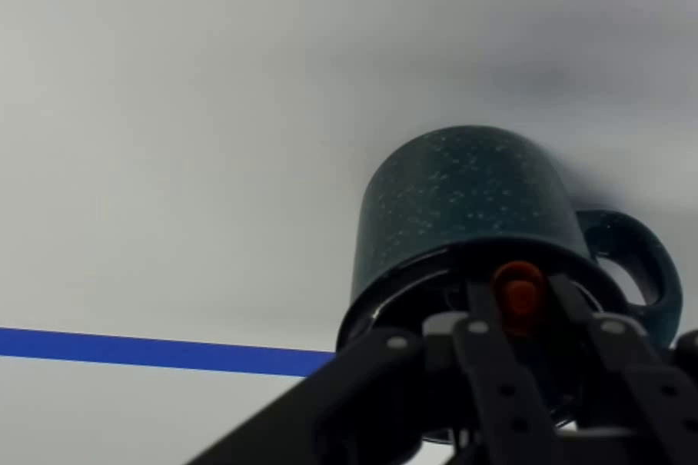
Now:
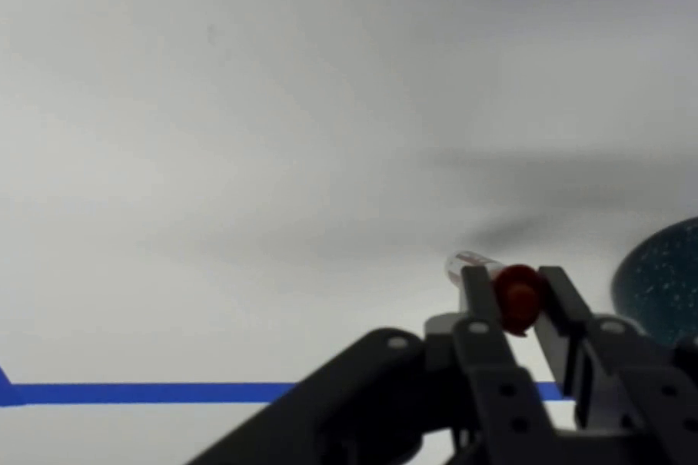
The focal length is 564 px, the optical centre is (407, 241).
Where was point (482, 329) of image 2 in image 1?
on the gripper
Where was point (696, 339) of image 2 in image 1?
on the gripper
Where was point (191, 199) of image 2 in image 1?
out of view
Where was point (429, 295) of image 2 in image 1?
[147, 213]
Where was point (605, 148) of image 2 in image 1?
[308, 10]
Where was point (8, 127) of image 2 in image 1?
out of view
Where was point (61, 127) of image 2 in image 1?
out of view
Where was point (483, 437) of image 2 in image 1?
on the gripper
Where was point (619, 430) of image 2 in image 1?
on the gripper
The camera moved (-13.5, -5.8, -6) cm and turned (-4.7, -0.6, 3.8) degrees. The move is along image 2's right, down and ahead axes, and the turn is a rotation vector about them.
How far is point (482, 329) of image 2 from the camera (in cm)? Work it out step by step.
Match in image 1: it moves with the camera, so can't triangulate
Depth ≈ 12.7 cm
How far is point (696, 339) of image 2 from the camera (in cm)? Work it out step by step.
Match in image 1: it moves with the camera, so can't triangulate
Depth ≈ 12.0 cm
